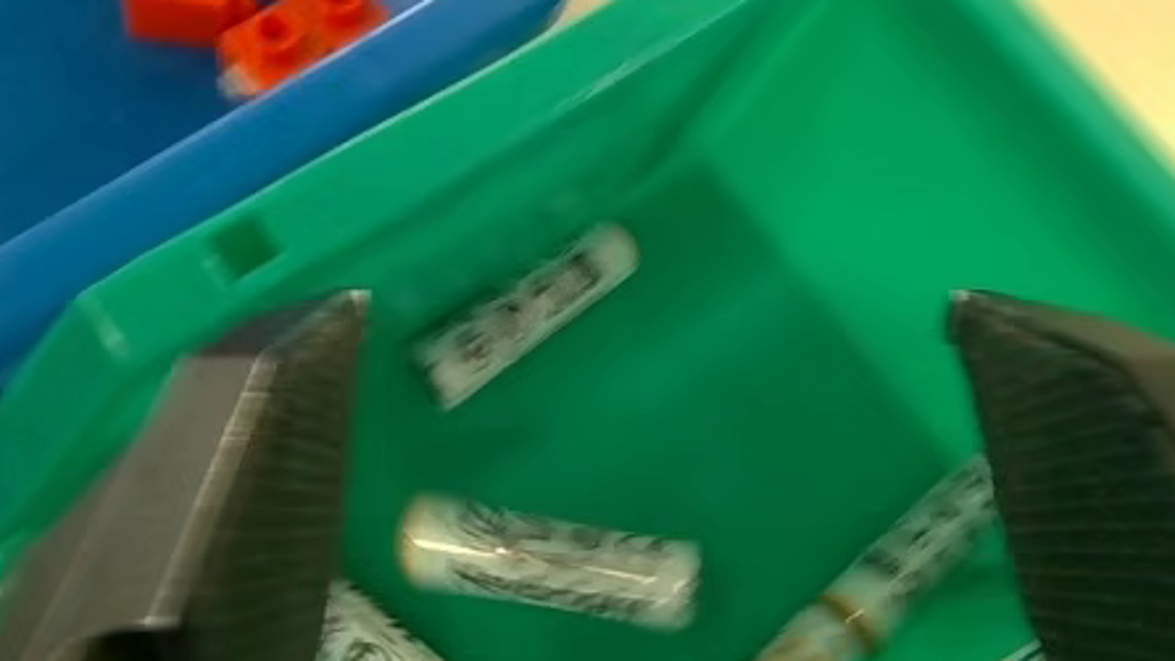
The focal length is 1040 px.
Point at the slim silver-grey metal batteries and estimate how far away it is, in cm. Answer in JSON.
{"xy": [549, 556], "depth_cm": 19.5}
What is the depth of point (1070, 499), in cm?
7.8
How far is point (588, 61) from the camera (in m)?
0.144
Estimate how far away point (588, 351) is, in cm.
22.0
